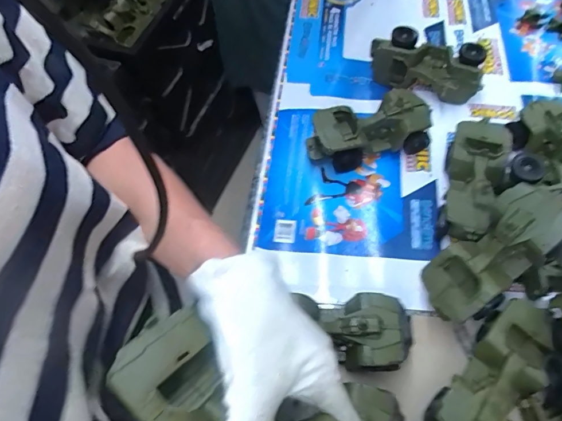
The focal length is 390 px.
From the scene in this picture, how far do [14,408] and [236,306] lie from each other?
115 millimetres

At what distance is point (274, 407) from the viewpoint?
0.238 metres

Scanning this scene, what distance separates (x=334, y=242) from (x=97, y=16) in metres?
0.744

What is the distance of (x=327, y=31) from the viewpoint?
0.739 metres

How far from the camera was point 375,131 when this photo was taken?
57.5cm

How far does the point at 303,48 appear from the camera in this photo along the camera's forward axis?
73.4 centimetres

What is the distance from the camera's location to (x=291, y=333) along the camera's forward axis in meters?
0.256

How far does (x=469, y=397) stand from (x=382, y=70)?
20.18 inches

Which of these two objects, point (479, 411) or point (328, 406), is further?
point (479, 411)

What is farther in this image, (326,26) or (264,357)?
(326,26)

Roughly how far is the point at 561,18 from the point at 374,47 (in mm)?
402

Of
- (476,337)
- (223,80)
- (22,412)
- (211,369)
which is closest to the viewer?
(22,412)

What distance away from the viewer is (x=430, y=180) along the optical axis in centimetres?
58.0

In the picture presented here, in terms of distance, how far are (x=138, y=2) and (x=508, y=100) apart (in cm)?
80.7

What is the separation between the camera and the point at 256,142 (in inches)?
49.69

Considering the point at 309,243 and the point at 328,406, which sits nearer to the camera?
the point at 328,406

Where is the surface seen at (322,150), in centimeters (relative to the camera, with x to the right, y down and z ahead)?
(6.1, -8.5, 55.5)

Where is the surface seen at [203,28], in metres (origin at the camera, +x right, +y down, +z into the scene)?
(-0.192, -0.466, 1.032)

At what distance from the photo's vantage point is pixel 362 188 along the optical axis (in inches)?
22.83

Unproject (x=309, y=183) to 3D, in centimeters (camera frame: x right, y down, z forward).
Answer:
(4.6, -4.2, 59.5)

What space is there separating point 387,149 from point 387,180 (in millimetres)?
48

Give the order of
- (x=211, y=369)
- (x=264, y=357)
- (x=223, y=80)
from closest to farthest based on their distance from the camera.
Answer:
(x=264, y=357), (x=211, y=369), (x=223, y=80)

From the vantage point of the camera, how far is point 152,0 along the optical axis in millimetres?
938
